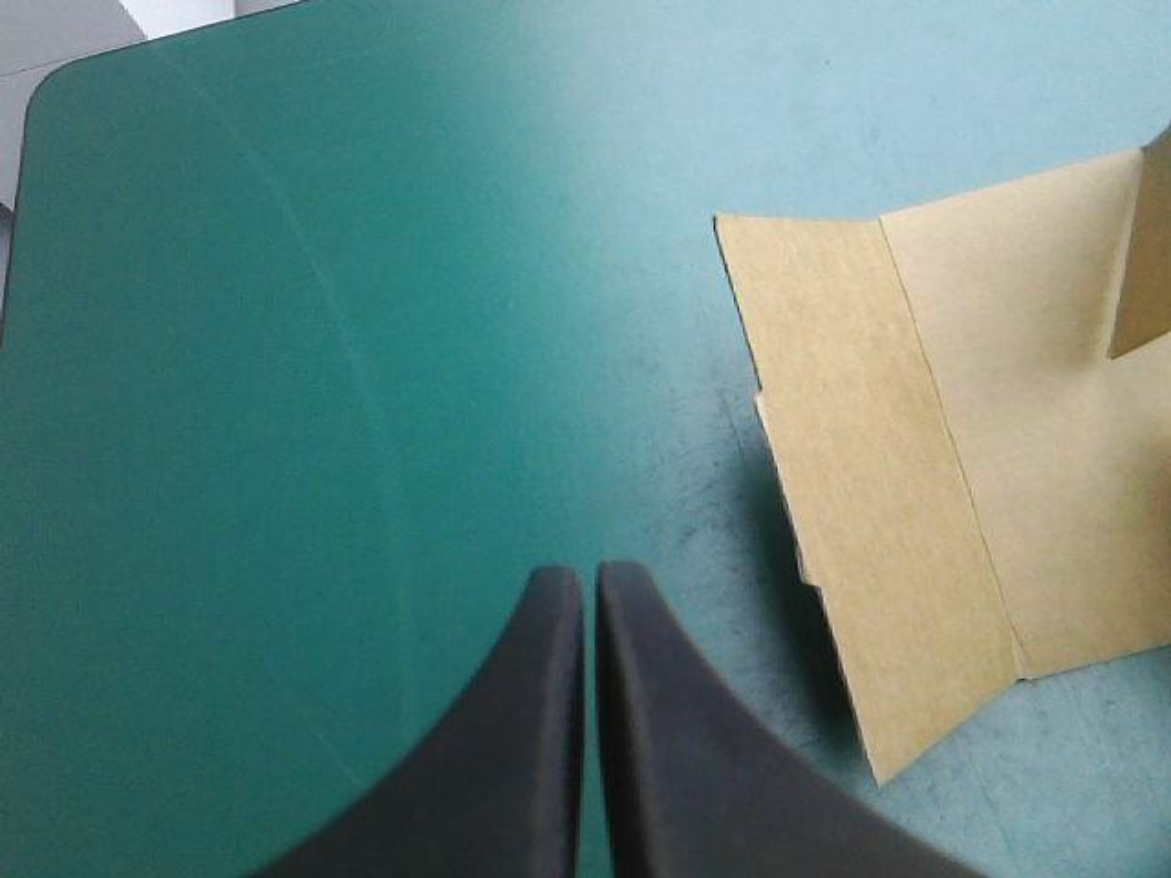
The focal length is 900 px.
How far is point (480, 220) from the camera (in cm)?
44.8
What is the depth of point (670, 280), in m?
0.417
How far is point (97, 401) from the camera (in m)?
0.441
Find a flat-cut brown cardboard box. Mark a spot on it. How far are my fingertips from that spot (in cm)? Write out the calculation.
Where the fingertips would meet: pixel (590, 631), depth ≈ 12.0 cm
Flat-cut brown cardboard box: pixel (961, 352), depth ≈ 36.8 cm
Ahead = object depth - fingertip depth = 36.8 - 12.0 = 24.8 cm
Right of the fingertips ≈ 15.3 cm
Down from the fingertips ≈ -4.9 cm
Distance = √(ahead² + right² + down²) = √(24.8² + 15.3² + (-4.9)²) = 29.5 cm
